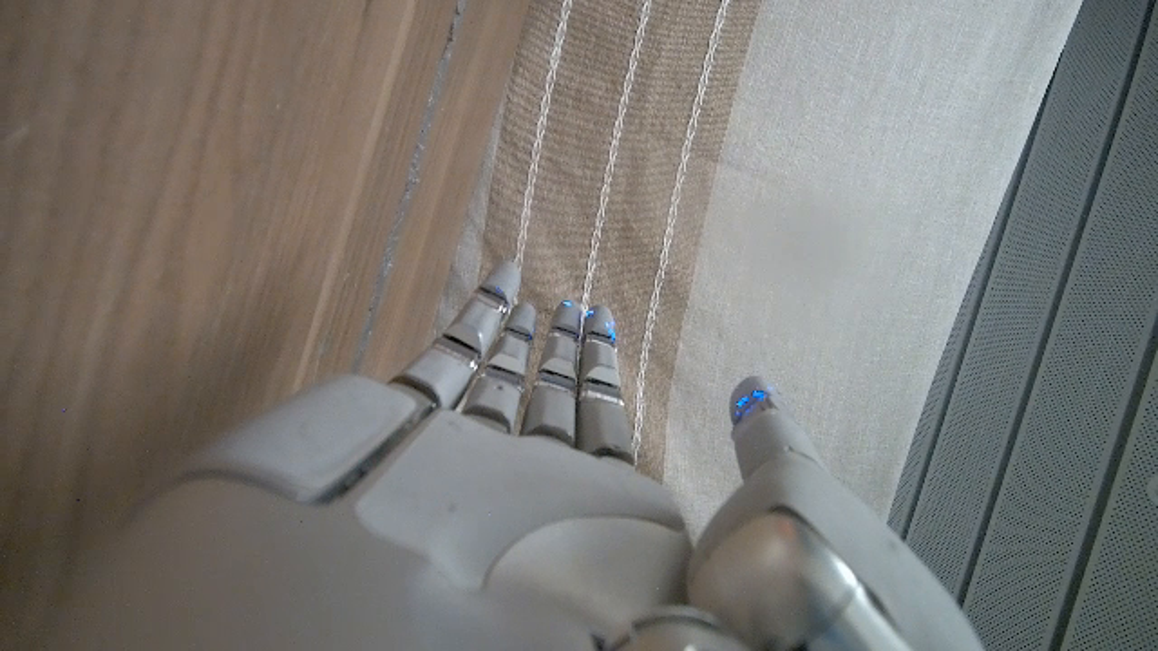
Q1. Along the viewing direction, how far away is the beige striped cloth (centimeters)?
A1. Around 62.5 centimetres.

